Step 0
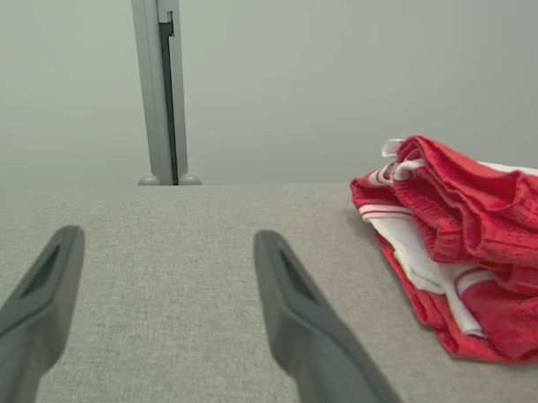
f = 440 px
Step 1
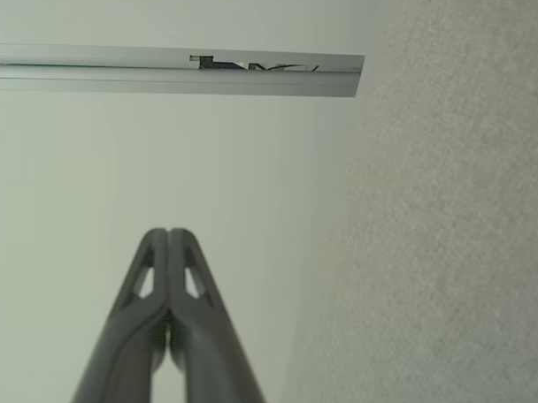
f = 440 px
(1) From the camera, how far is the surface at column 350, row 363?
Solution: Looks like 0.363 m.
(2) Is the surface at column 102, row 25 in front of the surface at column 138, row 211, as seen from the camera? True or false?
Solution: true
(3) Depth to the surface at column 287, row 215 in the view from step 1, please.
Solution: Roughly 0.832 m from the viewpoint.
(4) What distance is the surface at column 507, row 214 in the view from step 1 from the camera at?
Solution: It's roughly 0.210 m from the lens.
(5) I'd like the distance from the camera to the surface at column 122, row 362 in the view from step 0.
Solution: The depth is 0.226 m.
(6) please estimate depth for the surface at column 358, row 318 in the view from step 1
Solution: It's 0.353 m away.
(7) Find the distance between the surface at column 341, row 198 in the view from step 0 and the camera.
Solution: The camera is 0.425 m from the surface at column 341, row 198 in the view from step 0.
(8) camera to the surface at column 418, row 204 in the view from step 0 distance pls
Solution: It's roughly 0.307 m from the lens.
